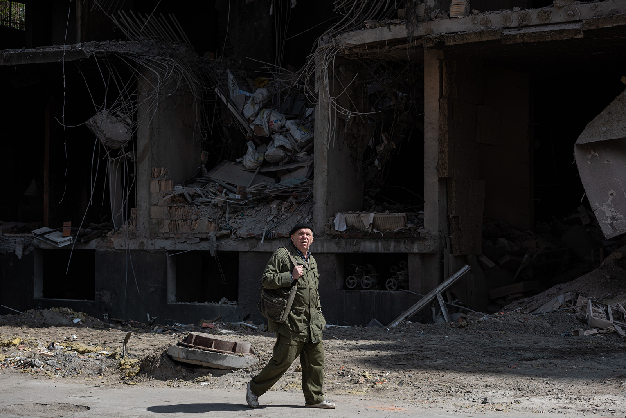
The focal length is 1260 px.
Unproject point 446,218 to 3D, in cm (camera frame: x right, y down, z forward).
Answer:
(213, 15, 2003)

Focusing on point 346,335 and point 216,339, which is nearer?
point 216,339

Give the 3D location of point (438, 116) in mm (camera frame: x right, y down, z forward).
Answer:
(1969, -1453, 19719)

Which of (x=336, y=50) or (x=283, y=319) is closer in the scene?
(x=283, y=319)

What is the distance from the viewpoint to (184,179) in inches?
990

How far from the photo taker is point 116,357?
602 inches

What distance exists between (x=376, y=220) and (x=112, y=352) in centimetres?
593

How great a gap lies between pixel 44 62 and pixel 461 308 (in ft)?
30.4

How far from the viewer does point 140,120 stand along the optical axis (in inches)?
938

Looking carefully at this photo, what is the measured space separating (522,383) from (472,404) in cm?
152

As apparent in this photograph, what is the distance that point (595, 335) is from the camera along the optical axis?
16062mm

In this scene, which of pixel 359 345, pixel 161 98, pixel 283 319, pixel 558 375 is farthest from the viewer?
pixel 161 98

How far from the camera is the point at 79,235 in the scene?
2487 cm

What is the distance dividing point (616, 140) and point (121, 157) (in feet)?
34.9

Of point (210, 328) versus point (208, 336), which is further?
point (210, 328)

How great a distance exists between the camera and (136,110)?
2425cm

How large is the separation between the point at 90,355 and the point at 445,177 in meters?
6.76

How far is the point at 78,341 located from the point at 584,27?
8.10 m

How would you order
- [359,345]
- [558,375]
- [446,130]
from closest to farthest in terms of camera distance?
[558,375], [359,345], [446,130]

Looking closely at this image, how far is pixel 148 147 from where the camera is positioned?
23891 mm

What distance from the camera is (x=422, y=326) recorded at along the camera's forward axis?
18453 millimetres

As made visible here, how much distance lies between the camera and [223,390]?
39.4 ft

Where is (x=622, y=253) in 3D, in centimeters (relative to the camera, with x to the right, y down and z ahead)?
(472, 68, 1912)
